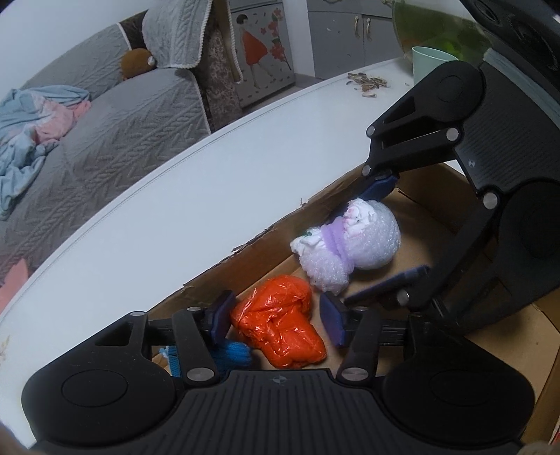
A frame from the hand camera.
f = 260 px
Distance of the blue knit located at [233, 355] relative to the white table located at [245, 168]? Use m. No need to be exact. -> 0.20
Is the orange bag located at [280, 322] more remote from the camera than the blue knit located at [233, 355]? (Y/N) -> Y
How far is the orange bag located at [280, 322] away from the spot at [210, 78]? Use m. No need to be exact. -> 1.04
Estimate the distance from the camera to the spot at [448, 63]. Use m. No need to be exact. -> 0.10
Depth-wise, the spot at [305, 277] or the white table located at [245, 168]: which comes first? -> spot at [305, 277]
Of the spot at [72, 228] and the spot at [210, 78], which sits deeper in the scene? -> spot at [210, 78]
